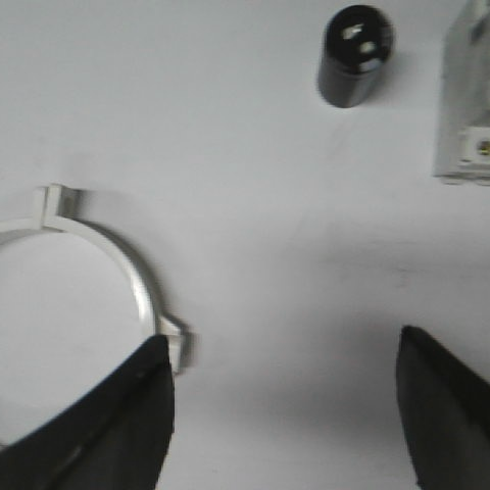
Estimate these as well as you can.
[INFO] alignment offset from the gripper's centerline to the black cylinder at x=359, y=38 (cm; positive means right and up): (2.8, 7.3)
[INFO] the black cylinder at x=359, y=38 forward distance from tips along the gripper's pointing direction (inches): 5.0
